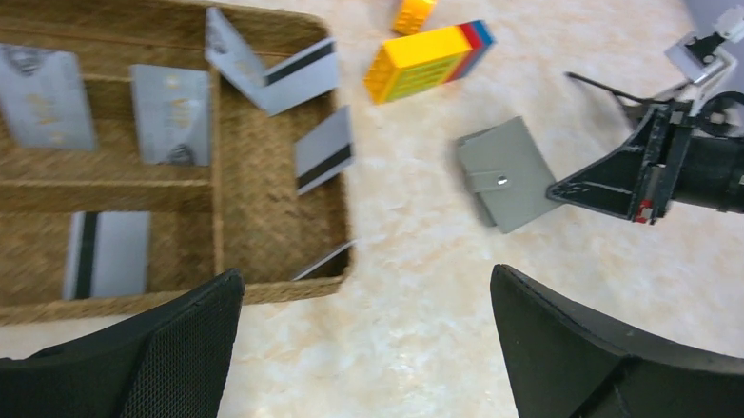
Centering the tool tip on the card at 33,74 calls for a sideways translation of 239 millimeters left.
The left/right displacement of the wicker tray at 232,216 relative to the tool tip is 121 millimeters left.
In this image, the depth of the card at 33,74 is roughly 288 millimeters.
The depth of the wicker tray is 362 millimeters.
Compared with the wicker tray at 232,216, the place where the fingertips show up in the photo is lower.
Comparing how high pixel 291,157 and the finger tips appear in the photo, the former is higher.
